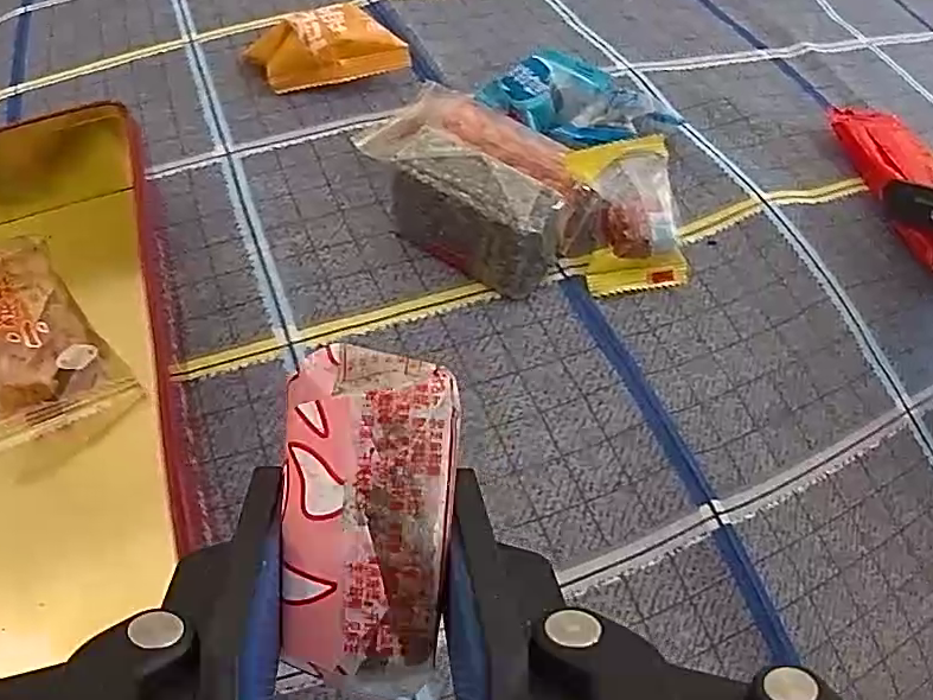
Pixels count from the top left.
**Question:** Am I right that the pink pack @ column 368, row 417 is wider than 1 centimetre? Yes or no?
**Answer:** yes

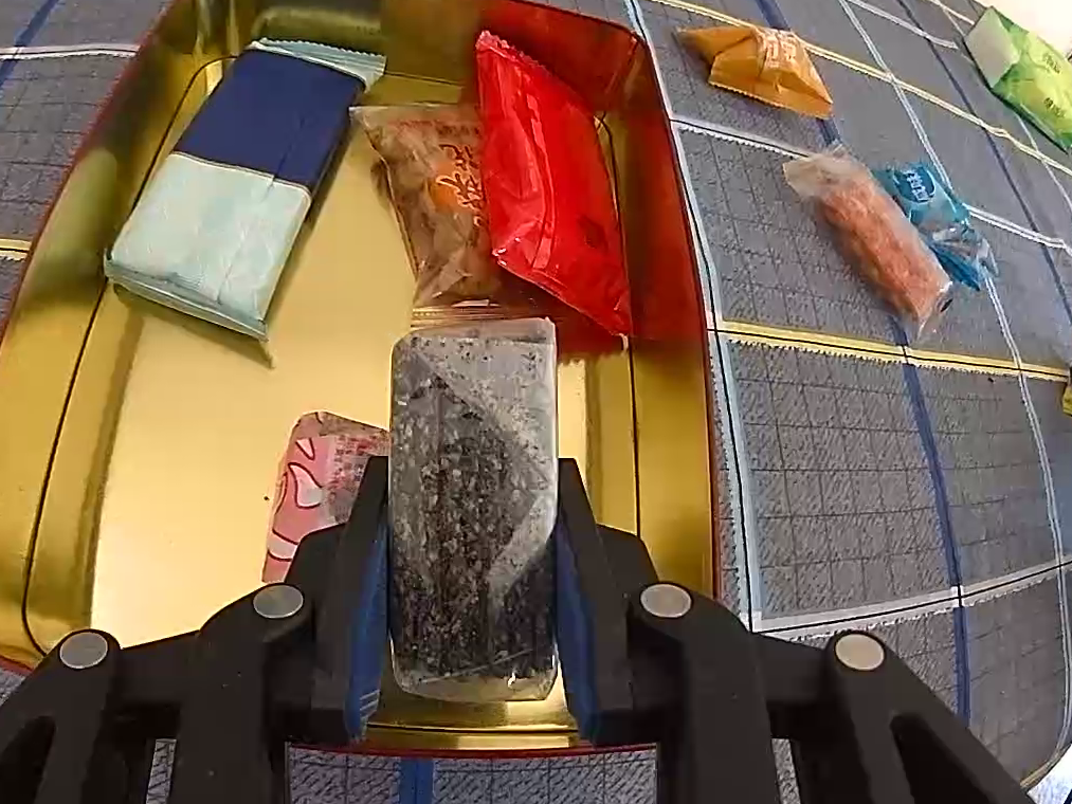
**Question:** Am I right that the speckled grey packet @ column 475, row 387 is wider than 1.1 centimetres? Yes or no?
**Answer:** yes

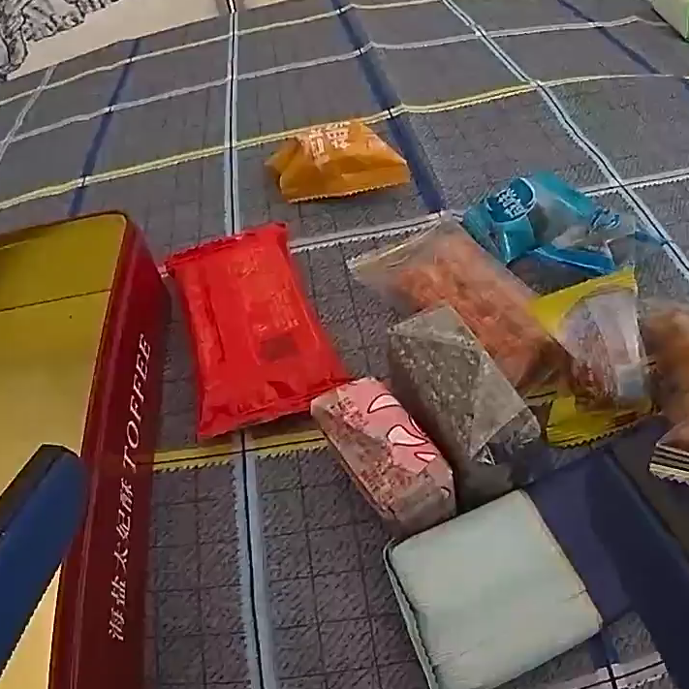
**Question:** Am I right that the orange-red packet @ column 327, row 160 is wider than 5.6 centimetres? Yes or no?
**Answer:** no

